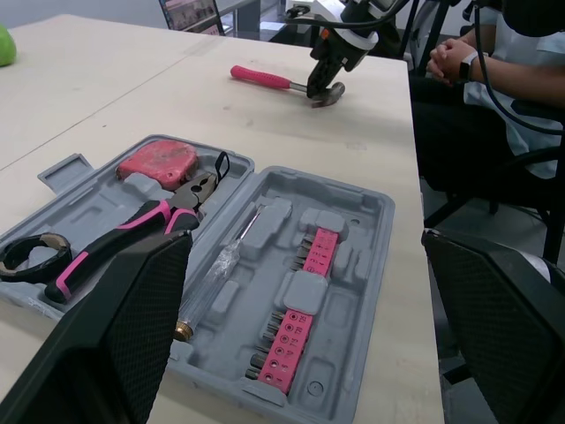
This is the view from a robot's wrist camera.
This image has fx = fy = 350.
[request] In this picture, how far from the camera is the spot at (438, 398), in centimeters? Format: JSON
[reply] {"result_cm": 18.6}
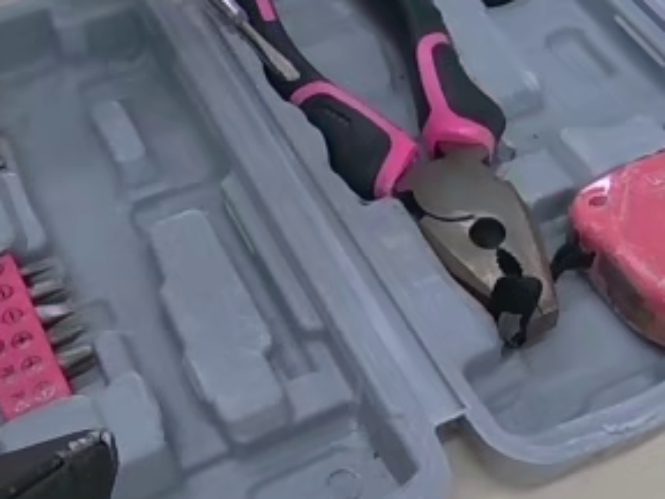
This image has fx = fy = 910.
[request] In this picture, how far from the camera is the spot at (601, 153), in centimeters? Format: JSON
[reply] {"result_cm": 25.0}
